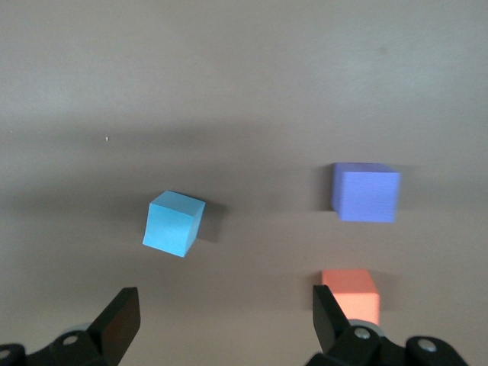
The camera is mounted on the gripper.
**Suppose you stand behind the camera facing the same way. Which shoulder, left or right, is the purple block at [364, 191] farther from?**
left

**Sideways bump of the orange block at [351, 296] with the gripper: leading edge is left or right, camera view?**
right

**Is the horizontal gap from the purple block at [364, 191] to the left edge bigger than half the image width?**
yes

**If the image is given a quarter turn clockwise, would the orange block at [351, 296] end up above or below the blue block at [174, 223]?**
below

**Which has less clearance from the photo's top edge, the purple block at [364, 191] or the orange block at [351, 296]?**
the purple block

